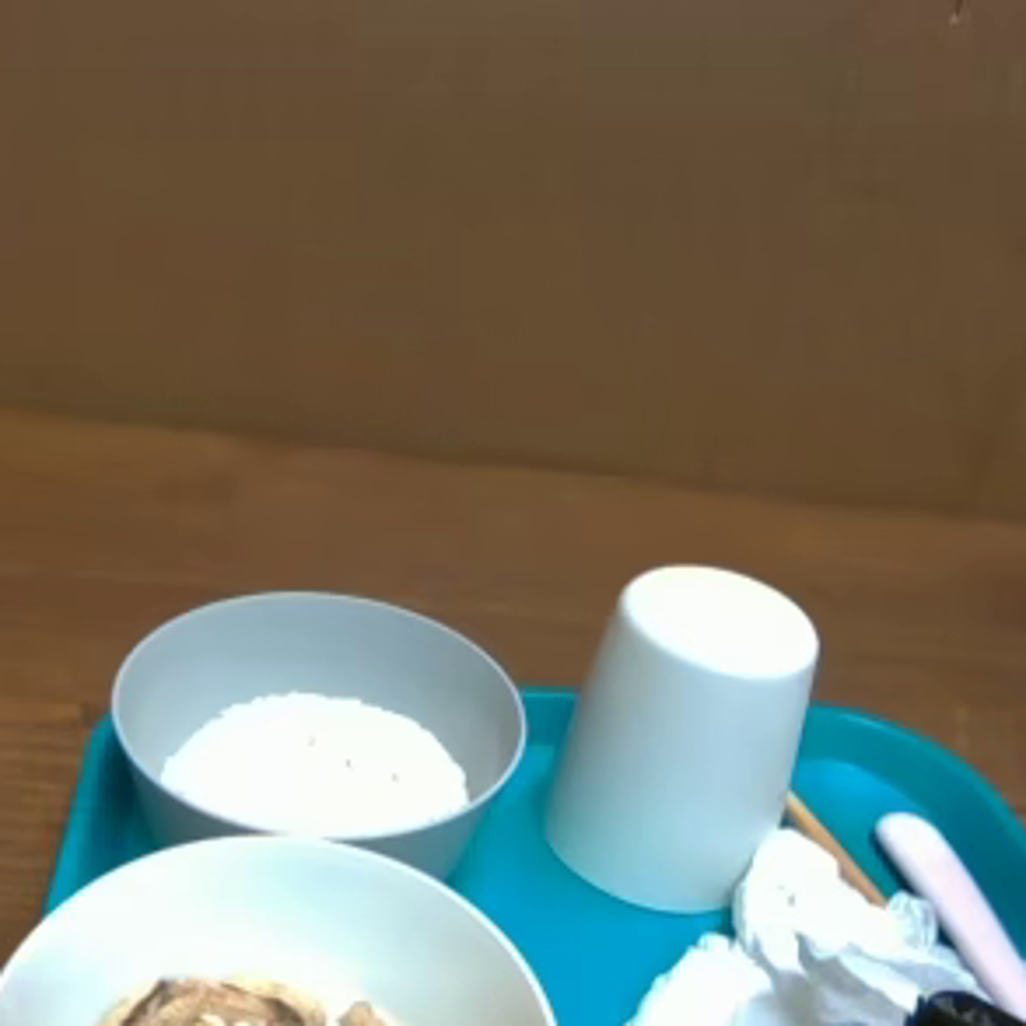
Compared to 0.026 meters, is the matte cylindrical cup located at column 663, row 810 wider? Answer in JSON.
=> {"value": true}
